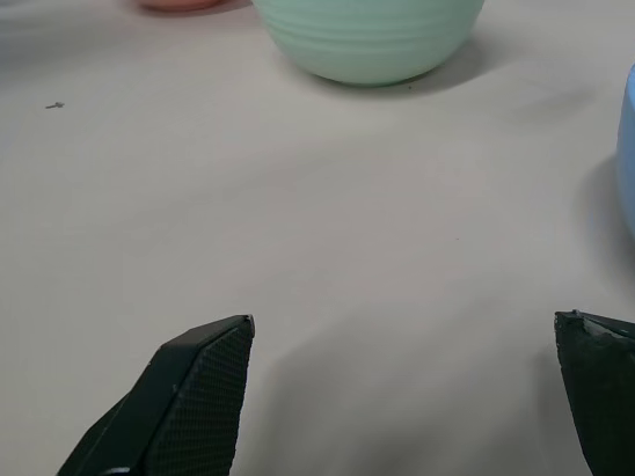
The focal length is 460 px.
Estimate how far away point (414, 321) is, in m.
0.139
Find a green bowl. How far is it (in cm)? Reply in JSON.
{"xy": [366, 43], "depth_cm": 20.1}
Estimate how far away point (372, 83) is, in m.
0.250
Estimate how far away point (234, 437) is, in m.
0.087
